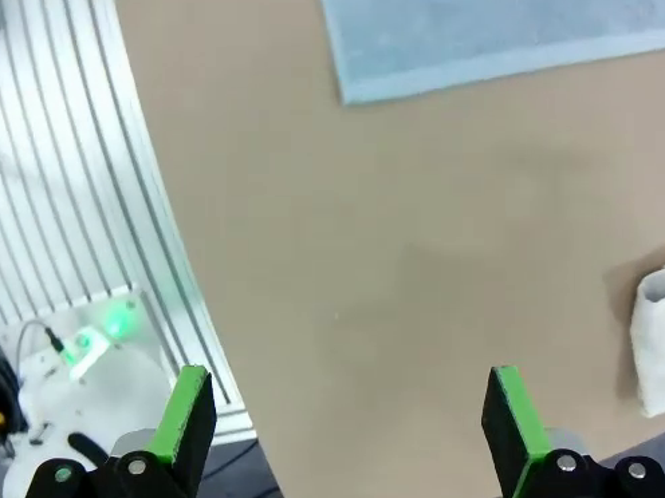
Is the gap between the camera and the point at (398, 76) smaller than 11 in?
No.
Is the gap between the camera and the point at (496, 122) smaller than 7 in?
No.
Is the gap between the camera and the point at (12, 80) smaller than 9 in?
No.
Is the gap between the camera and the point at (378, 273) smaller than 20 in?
Yes.
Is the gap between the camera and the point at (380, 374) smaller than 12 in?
No.
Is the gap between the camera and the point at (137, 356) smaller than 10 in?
No.
